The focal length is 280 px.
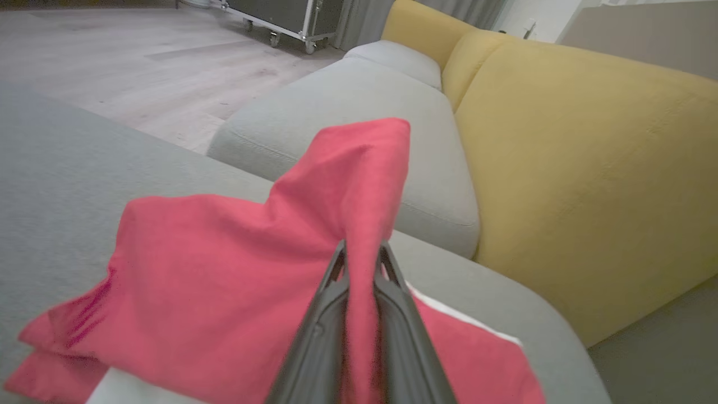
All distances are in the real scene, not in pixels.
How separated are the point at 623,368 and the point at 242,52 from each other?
242.3 cm

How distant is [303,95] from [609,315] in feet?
2.519

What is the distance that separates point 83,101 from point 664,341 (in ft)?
5.650

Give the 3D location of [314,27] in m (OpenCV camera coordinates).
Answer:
(-0.364, -1.617, 2.238)

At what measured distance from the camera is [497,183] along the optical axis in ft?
1.964

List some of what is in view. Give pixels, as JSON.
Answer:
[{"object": "red garment", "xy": [224, 270]}]

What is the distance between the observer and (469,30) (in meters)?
2.121

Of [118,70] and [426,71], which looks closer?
[118,70]

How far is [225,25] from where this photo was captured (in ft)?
7.475

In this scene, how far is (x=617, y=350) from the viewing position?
1.694ft

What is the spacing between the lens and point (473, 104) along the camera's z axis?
1.082m

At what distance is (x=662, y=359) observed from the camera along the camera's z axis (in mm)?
446

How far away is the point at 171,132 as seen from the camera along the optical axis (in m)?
0.972

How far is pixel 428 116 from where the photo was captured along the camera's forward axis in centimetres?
86.1

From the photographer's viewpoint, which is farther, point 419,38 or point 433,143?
point 419,38

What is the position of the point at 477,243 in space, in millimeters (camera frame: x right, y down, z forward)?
(243, 40, 569)

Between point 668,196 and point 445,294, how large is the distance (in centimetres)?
33.0

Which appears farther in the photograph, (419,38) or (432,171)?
(419,38)
